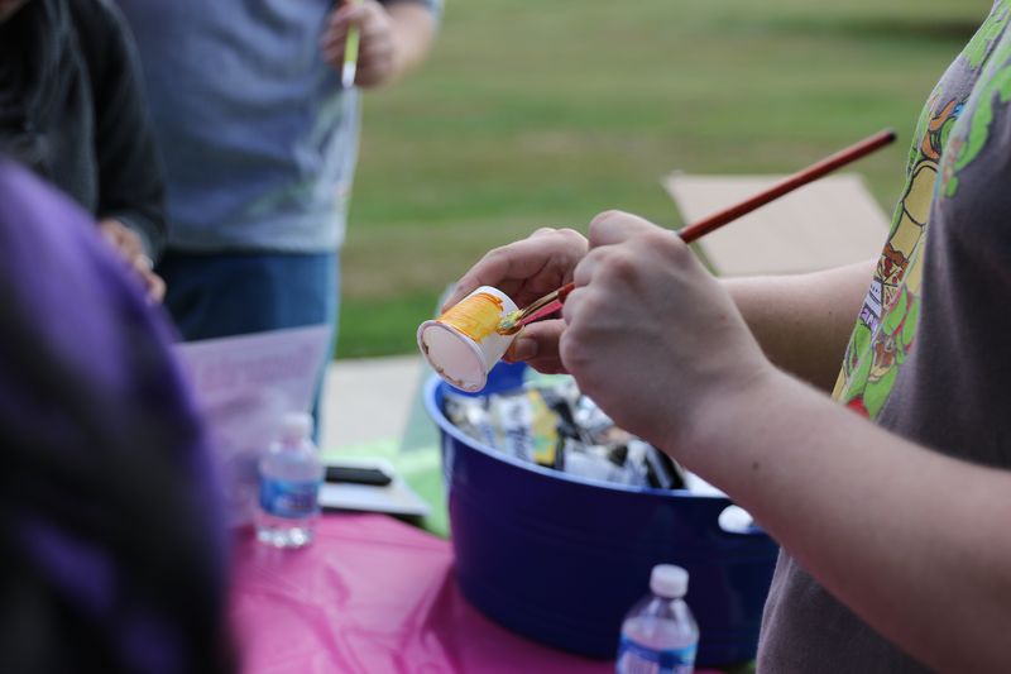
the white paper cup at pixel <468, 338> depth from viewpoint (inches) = 43.6
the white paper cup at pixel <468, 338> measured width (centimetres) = 4.4
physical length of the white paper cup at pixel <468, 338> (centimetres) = 6.2
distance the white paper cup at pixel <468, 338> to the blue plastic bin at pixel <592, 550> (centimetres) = 31.0
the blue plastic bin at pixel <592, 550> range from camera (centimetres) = 136.3
